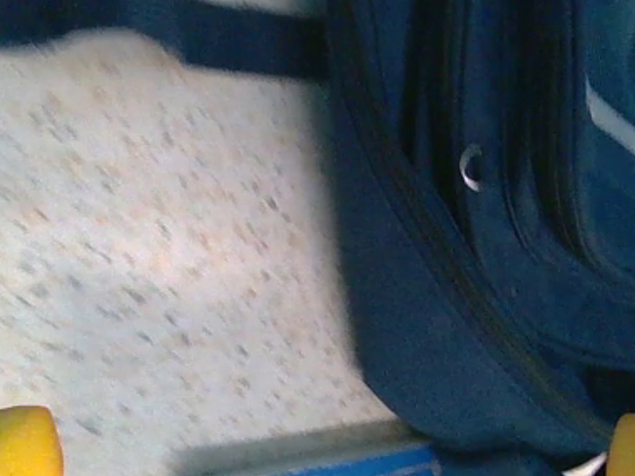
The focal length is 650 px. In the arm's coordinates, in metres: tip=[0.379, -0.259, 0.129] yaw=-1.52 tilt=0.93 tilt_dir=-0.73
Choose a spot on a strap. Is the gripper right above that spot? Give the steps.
Strap: at (126, 9)
Where the gripper would land: (46, 372)
Error right in the picture ≈ 0.003 m
Error up in the picture ≈ 0.094 m
Picture right, in the arm's axes = (cos(yaw), sin(yaw)) = (cos(-1.52), sin(-1.52)) = (0.051, -0.999)
Picture up, in the arm's axes = (-sin(yaw), cos(yaw)) = (0.999, 0.051)
Move = error right × picture right + error up × picture up = 0.003 × (0.051, -0.999) + 0.094 × (0.999, 0.051) = (0.094, 0.002) m
Target = tip + move = (0.379, -0.259) + (0.094, 0.002) = (0.473, -0.257) m
Distance to move = √(0.094² + 0.002²) = 0.094 m
Lined up (within 0.02 m)? 0.094 ≥ 0.02, so no
